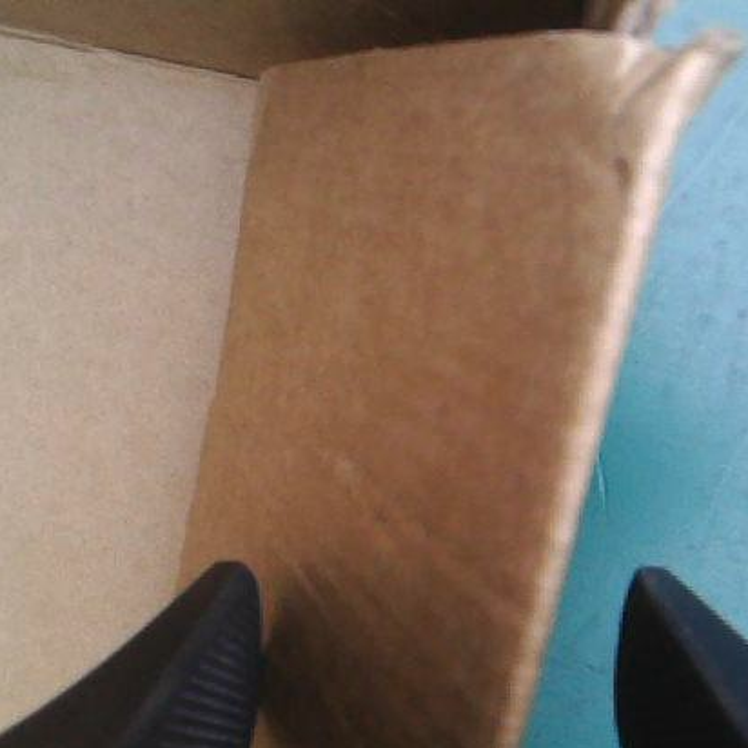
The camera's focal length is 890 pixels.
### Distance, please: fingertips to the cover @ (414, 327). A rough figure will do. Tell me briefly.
Looks like 4 centimeters.

